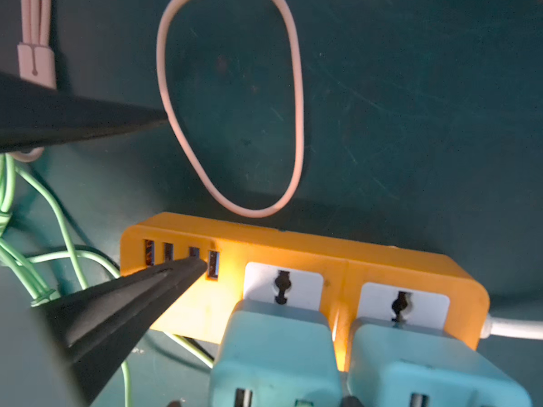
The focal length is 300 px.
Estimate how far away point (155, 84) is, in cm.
15.5
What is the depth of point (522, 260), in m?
0.143
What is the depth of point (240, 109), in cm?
15.1
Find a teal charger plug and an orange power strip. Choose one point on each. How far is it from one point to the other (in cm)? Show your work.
Teal charger plug: at (274, 370), depth ~ 9.4 cm
Orange power strip: at (352, 264), depth ~ 12.3 cm
Offset across the image ~ 4.4 cm
Depth offset = 12.3 - 9.4 = 2.9 cm
Straight-line distance = sqrt(offset across the image**2 + depth offset**2) = sqrt(4.4**2 + 2.9**2) = 5.3 cm
